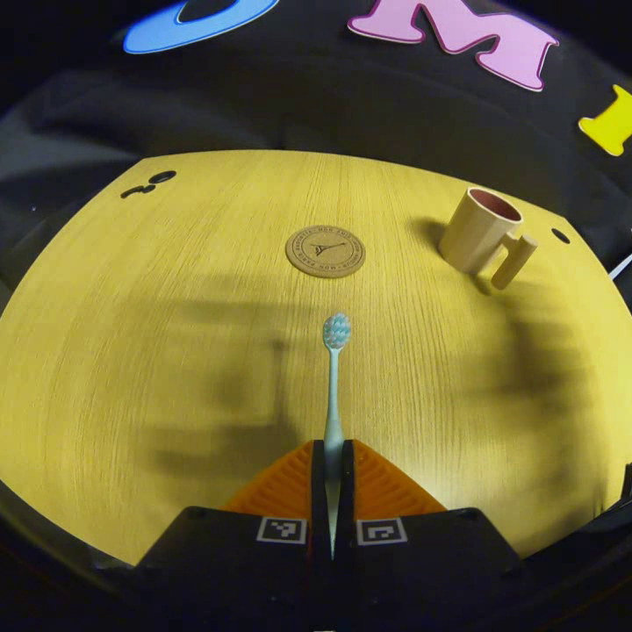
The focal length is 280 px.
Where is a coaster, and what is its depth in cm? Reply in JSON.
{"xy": [326, 252], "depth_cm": 30.1}
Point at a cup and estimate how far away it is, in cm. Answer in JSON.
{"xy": [477, 232], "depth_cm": 27.7}
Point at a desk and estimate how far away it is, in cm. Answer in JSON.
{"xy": [125, 352], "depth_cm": 19.5}
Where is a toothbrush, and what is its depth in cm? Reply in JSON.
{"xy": [333, 377], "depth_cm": 15.1}
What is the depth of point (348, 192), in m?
0.39
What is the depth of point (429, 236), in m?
0.36
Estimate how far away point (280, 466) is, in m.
0.11
